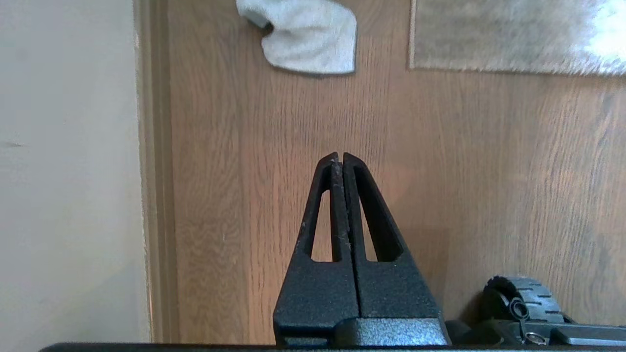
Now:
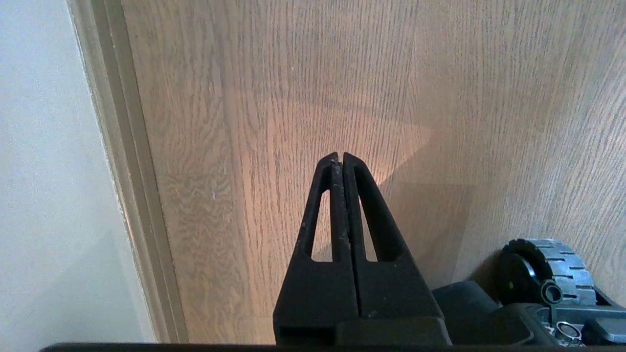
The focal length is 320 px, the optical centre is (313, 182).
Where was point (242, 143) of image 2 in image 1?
[252, 191]
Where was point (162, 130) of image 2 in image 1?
[186, 179]
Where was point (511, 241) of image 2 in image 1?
[489, 281]
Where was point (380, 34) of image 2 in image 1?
[362, 106]
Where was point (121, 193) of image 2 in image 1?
[147, 228]
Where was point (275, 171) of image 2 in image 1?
[278, 216]
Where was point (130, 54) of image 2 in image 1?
[170, 118]
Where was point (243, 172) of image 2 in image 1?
[250, 217]
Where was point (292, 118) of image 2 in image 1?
[294, 170]
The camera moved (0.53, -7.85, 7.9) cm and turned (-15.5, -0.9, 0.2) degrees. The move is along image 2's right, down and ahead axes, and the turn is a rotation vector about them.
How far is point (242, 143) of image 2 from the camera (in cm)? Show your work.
Match in image 1: (252, 191)
Lens distortion: small
With the camera's turn undone = (252, 191) rotated by (15.5, 0.9, -0.2) degrees = (255, 103)
Disparity in y = 103 - 143 = -40 px
Pixels from centre = 103 - 182 = -79 px
Depth = (focal length · move down - pixels from centre · move ahead) / disparity = (320 · (-7.85) - (-79) · 7.9) / (-40) = (-2512 - (-624.1)) / (-40) = -1887.9 / (-40) = 47.2 cm
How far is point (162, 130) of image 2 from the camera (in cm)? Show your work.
Match in image 1: (186, 179)
Lens distortion: small
With the camera's turn undone = (186, 179) rotated by (15.5, 0.9, -0.2) degrees = (187, 91)
Disparity in y = 91 - 130 = -39 px
Pixels from centre = 91 - 182 = -91 px
Depth = (focal length · move down - pixels from centre · move ahead) / disparity = (320 · (-7.85) - (-91) · 7.9) / (-39) = (-2512 - (-718.9)) / (-39) = -1793.1 / (-39) = 46.0 cm
